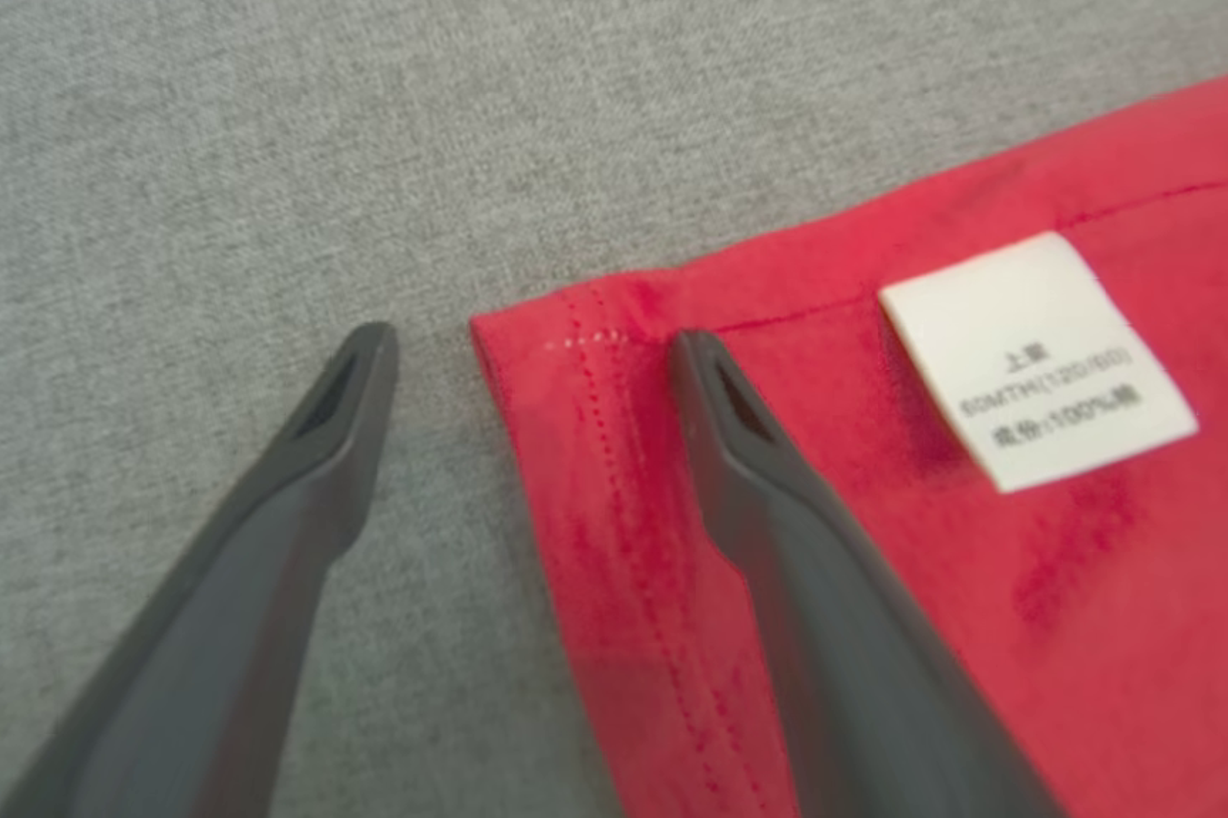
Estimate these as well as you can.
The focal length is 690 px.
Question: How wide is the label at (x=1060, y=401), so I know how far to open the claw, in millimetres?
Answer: Roughly 28 millimetres

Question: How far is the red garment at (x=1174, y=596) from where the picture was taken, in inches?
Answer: Roughly 3.9 inches

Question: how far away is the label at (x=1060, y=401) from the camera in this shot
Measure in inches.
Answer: Roughly 3.5 inches

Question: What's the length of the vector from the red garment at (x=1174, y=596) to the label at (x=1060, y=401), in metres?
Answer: Roughly 0.042 metres

